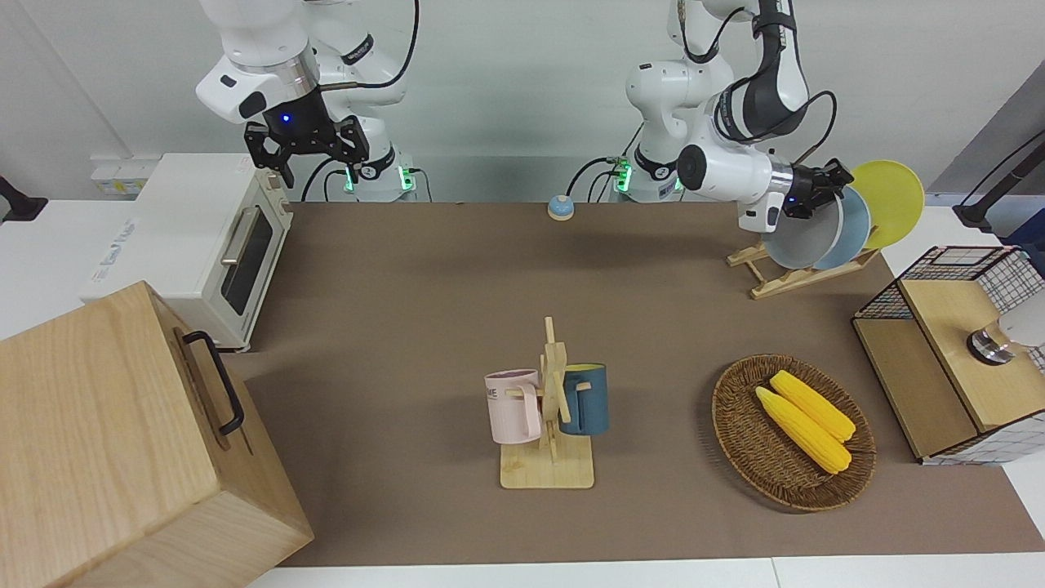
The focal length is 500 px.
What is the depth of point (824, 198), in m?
0.916
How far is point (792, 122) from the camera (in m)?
0.724
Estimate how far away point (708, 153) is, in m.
0.774
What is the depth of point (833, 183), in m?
0.899
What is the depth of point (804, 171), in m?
0.854
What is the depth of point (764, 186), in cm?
81.4
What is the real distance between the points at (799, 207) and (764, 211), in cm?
14.7
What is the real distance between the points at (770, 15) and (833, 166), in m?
0.284
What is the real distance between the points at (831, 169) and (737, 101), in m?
0.248
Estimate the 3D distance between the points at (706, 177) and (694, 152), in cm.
4.5
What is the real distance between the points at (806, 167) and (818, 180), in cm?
3.5
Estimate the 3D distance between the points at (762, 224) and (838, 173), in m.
0.163
